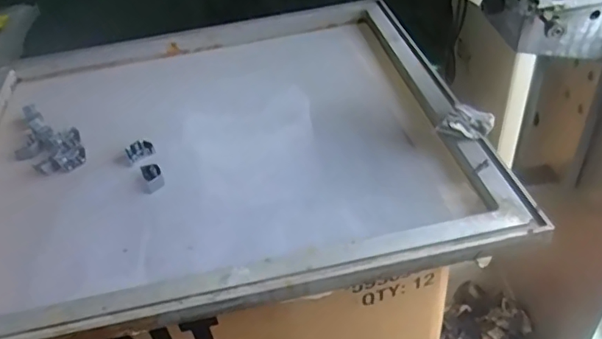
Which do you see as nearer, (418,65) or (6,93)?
(418,65)

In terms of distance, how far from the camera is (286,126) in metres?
0.788

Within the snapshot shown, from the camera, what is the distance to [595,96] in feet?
2.186

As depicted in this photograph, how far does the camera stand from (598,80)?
653 mm

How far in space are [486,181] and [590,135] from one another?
0.233 m

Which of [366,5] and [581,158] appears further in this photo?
[366,5]

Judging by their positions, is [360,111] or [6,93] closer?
[360,111]

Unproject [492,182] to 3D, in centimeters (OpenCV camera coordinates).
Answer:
(21.1, 1.4, 57.7)

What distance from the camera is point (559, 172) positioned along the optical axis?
2.614 feet

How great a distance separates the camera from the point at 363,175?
74.0 centimetres

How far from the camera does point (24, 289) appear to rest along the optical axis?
2.158ft

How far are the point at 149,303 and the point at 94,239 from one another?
221mm

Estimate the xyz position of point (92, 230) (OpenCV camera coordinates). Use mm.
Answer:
(-274, 80, 687)

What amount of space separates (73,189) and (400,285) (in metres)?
0.446

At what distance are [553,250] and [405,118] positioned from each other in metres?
0.499

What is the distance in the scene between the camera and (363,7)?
940 millimetres

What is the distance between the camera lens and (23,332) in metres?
0.493

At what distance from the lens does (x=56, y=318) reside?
19.77 inches

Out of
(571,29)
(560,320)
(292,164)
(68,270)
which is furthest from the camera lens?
(560,320)

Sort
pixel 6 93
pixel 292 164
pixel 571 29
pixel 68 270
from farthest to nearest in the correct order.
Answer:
1. pixel 6 93
2. pixel 292 164
3. pixel 68 270
4. pixel 571 29

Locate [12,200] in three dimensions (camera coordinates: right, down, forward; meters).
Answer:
(-0.378, 0.040, 0.687)

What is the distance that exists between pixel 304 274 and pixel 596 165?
1.560 ft

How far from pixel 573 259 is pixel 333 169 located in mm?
544
